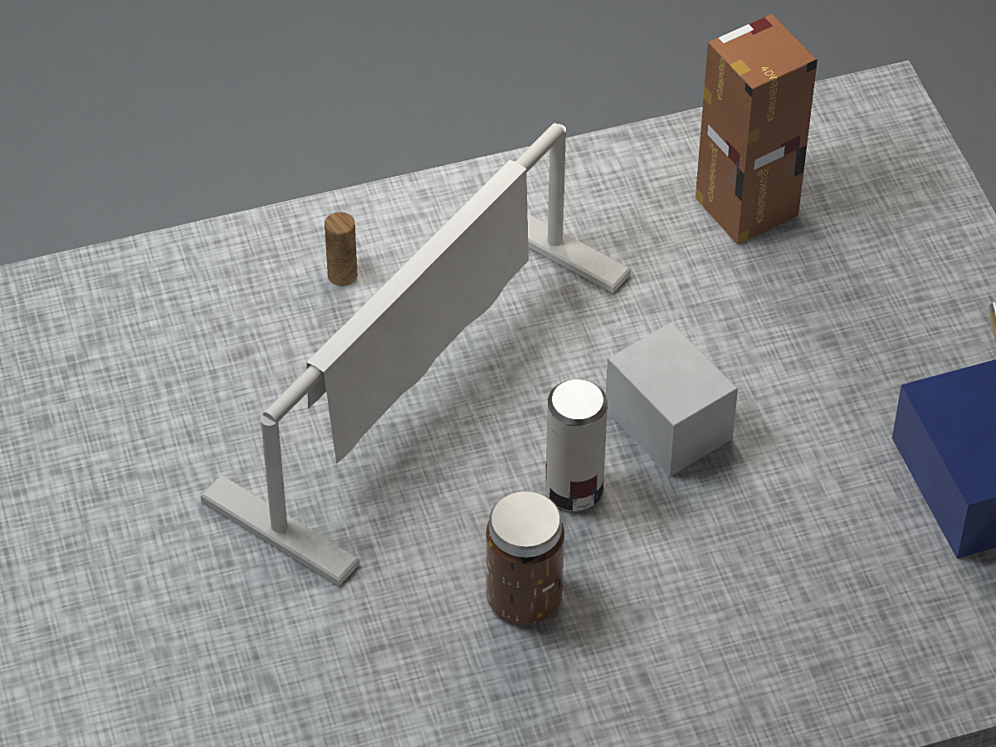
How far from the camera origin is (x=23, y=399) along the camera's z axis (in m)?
2.75

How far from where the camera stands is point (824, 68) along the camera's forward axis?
4.16 meters

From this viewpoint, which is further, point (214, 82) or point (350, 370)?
point (214, 82)

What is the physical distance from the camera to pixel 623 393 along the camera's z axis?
2.69 m

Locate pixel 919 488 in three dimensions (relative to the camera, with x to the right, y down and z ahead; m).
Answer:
(0.386, 0.105, 2.683)

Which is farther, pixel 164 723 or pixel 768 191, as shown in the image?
pixel 768 191

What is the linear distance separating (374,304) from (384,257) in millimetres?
275

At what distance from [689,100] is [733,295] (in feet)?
4.34

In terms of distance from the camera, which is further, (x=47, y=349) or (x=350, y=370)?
(x=47, y=349)

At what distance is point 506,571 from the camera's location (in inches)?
99.43

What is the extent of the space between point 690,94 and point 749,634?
65.61 inches

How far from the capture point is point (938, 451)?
2.61 m

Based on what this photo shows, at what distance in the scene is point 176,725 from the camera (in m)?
2.52

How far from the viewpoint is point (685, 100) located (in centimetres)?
411.9

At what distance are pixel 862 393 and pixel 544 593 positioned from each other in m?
0.40

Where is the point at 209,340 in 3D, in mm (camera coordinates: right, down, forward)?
(-275, -31, 2794)

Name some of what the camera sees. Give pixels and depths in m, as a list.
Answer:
- box (671, 398): 2.653 m
- can (575, 444): 2.585 m

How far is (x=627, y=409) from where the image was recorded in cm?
270.0
